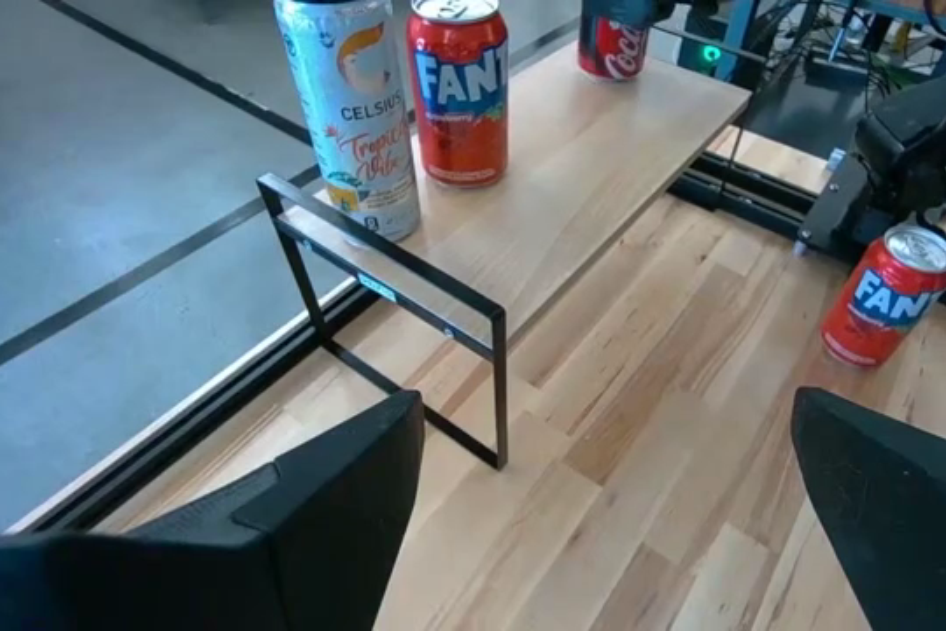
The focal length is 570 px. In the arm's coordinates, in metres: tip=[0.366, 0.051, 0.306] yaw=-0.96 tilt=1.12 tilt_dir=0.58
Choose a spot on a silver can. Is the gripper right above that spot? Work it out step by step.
Silver can: pixel (337, 35)
Going straight down, the gripper lands: below the picture
Gap right in the picture ≈ -0.118 m
Gap up in the picture ≈ 0.229 m
Picture right, in the arm's axes = (cos(yaw), sin(yaw)) = (cos(-0.96), sin(-0.96)) = (0.574, -0.819)
Picture up, in the arm's axes = (-sin(yaw), cos(yaw)) = (0.819, 0.574)
Move = gap right * picture right + gap up * picture up = -0.118 * (0.574, -0.819) + 0.229 * (0.819, 0.574) = (0.120, 0.228) m
New position = tip + move = (0.366, 0.051) + (0.120, 0.228) = (0.486, 0.279) m
Distance to move = sqrt(0.120^2 + 0.228^2) = 0.258 m
Lined up (within 0.02 m)? 0.258 >= 0.02, so no
